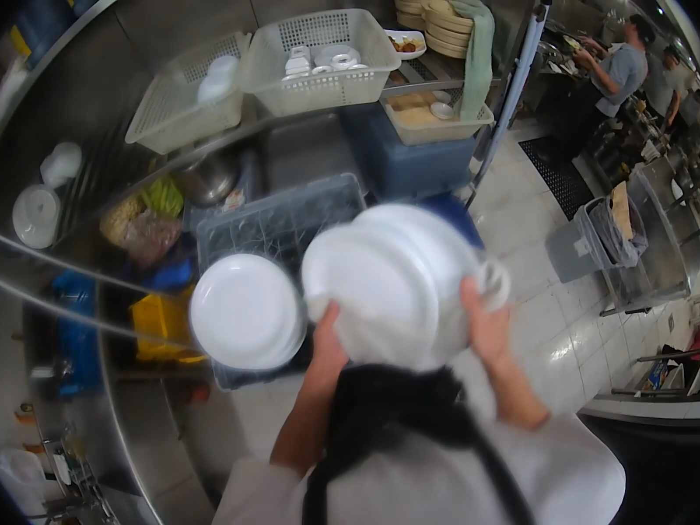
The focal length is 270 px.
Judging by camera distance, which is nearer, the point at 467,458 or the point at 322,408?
the point at 467,458

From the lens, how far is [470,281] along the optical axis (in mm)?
300

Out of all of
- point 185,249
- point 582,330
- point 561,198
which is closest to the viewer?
point 185,249

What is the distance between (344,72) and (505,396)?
1.882 feet

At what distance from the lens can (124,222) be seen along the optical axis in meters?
0.822

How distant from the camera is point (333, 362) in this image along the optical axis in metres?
0.452

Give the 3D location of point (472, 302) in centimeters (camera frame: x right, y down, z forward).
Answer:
(14.7, 4.9, 30.1)

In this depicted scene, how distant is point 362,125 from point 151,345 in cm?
114.3

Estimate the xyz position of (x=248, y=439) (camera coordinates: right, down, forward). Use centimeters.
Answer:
(-59.4, 103.5, 125.5)

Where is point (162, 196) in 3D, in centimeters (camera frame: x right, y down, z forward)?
(-75.7, -26.5, 88.2)

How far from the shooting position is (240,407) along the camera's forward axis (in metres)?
1.203

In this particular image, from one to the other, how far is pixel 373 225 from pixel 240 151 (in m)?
0.834

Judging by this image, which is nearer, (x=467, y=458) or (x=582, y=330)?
(x=467, y=458)

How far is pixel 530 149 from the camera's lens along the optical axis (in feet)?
5.591

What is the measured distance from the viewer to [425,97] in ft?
2.429

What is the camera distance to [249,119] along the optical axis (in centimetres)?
51.9

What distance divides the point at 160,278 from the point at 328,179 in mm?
870

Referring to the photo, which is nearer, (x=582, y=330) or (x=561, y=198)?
(x=582, y=330)

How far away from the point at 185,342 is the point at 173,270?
1.058ft

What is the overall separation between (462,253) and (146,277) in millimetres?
1196

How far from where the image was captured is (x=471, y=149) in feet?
2.558

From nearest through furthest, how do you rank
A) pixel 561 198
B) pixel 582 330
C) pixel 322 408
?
pixel 322 408, pixel 582 330, pixel 561 198

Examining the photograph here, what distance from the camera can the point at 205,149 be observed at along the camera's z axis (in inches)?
20.36
